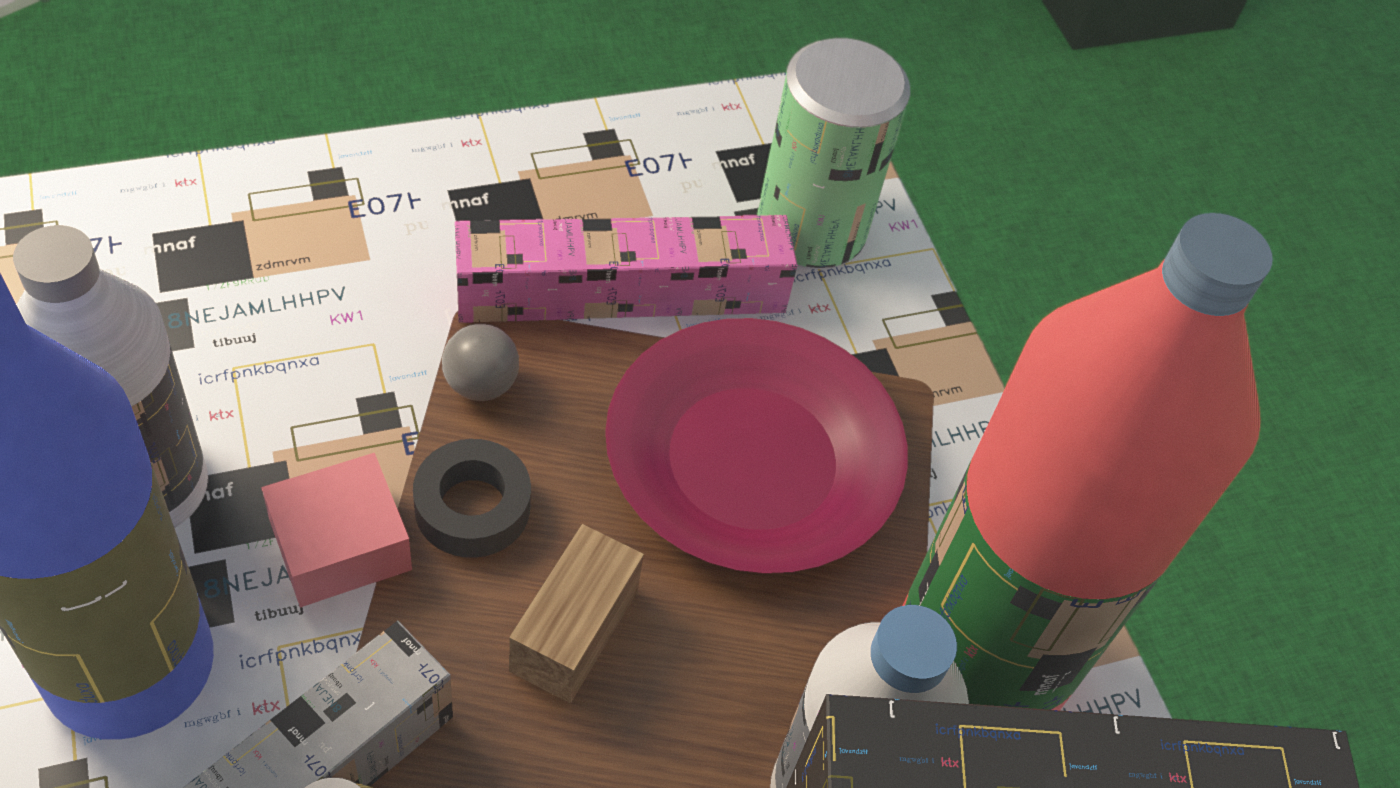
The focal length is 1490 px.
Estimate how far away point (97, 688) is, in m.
0.618
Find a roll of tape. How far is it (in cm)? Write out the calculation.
Pixel: (472, 528)
Edges: (472, 439), (472, 557)
Size in the image = 557 - 439 = 118 px
Real size ≈ 6.1 cm
Depth = focal length · real size / size in the image = 1490 · 6.1 / 118 = 77.0 cm
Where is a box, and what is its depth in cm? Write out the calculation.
Pixel: (623, 267)
Edges: (457, 272), (796, 261)
Size in the image = √((796 - 457)² + (272 - 261)²) = 339 px
Real size ≈ 18.2 cm
Depth = focal length · real size / size in the image = 1490 · 18.2 / 339 = 80.0 cm
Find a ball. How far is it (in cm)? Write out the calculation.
Pixel: (480, 362)
Edges: (442, 362), (518, 362)
Size in the image = 518 - 442 = 76 px
Real size ≈ 3.8 cm
Depth = focal length · real size / size in the image = 1490 · 3.8 / 76 = 74.5 cm
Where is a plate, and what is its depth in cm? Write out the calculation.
Pixel: (756, 445)
Edges: (606, 426), (907, 464)
Size in the image = √((907 - 606)² + (464 - 426)²) = 303 px
Real size ≈ 15.6 cm
Depth = focal length · real size / size in the image = 1490 · 15.6 / 303 = 76.7 cm
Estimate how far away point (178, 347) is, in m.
0.785
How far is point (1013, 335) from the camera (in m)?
1.950
